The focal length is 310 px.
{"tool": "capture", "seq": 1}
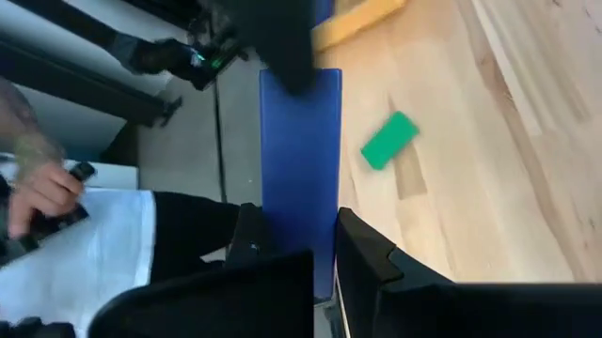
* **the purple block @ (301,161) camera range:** 10 cm
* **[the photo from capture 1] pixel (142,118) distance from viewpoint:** 317 cm
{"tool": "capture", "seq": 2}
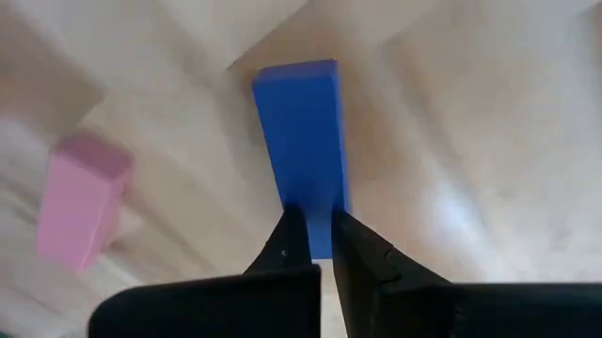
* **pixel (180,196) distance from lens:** 13 cm
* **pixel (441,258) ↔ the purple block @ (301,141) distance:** 9 cm
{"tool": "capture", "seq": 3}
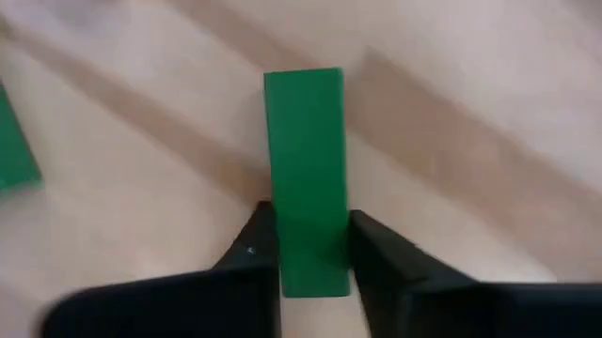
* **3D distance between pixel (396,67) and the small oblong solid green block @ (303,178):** 5 cm
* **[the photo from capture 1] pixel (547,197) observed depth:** 24 cm
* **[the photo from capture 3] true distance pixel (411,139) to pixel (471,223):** 4 cm
